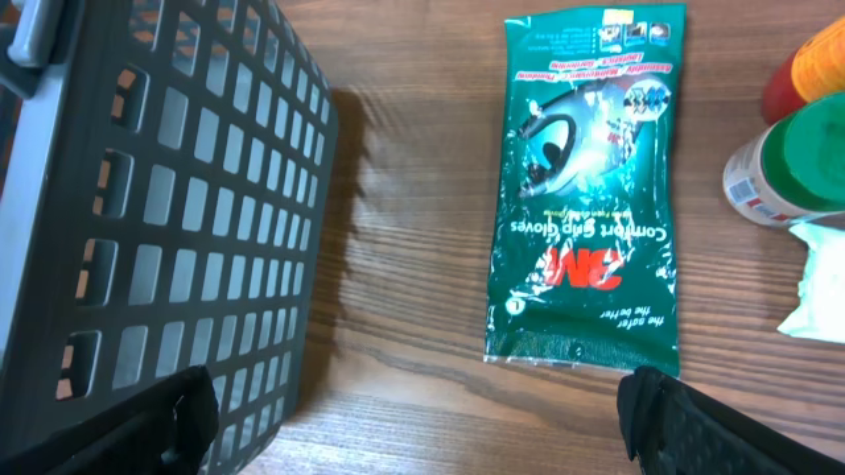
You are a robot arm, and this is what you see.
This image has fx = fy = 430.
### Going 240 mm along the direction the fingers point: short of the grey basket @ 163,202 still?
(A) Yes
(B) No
(B)

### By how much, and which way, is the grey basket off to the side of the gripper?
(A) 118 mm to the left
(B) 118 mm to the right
(A)

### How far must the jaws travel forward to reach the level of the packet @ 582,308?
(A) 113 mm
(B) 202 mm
(B)

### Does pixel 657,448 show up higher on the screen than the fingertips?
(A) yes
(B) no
(B)

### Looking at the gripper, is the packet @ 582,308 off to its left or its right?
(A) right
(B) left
(A)

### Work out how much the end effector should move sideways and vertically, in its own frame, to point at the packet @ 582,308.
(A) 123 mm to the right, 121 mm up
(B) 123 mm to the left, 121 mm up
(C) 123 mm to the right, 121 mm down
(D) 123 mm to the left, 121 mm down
(C)

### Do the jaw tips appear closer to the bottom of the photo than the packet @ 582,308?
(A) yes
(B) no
(A)

